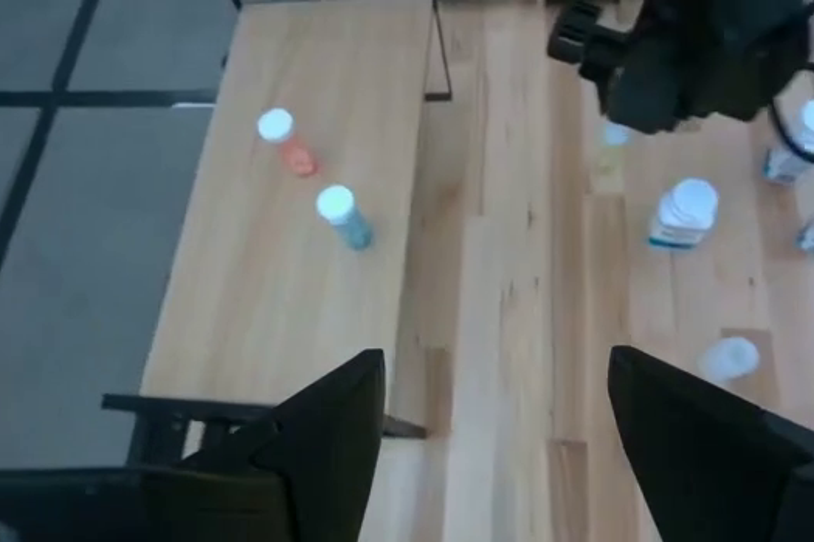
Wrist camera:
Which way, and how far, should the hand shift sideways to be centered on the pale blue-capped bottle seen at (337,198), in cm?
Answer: left 8.9 cm
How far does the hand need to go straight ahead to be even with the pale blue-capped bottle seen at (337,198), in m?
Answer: 0.250 m
